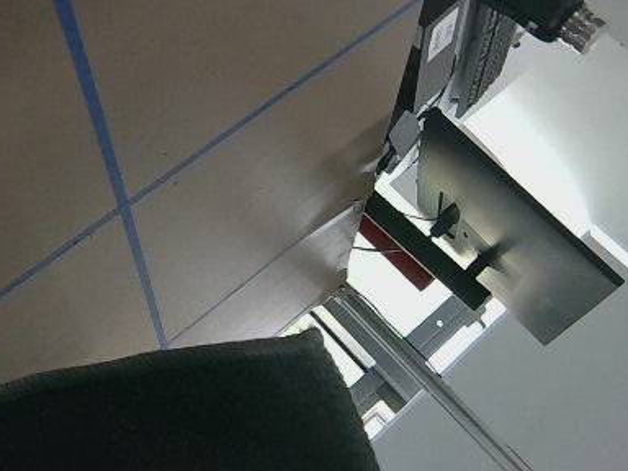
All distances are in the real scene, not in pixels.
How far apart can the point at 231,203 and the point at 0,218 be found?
1.069ft

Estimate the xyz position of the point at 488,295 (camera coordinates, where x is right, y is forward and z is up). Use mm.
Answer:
(267, 1207, -92)

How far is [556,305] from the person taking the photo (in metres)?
1.138

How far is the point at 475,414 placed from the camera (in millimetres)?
1420

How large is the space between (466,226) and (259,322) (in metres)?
0.376

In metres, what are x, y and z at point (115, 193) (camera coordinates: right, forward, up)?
(-0.171, 0.642, 0.036)

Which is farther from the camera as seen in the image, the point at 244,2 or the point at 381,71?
the point at 381,71

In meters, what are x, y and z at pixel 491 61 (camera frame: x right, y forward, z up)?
(0.328, 1.442, 0.325)

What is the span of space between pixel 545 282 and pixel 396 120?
33.1 centimetres

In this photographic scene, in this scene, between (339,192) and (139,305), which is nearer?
(139,305)

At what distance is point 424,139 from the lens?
43.16 inches

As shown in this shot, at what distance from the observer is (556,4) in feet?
3.161

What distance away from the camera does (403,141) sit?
1295mm

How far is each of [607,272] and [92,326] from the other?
0.604 metres

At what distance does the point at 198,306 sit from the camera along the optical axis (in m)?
1.008

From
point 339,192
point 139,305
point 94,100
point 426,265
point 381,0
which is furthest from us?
point 426,265

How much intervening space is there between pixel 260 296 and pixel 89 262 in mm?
511

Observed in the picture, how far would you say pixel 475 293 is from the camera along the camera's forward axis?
1212mm

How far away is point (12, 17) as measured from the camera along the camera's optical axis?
16.45 inches

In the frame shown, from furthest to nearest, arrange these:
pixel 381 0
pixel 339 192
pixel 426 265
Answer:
pixel 426 265
pixel 339 192
pixel 381 0

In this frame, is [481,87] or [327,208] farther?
[481,87]

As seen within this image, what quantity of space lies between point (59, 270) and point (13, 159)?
18.0cm

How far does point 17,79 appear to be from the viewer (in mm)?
456
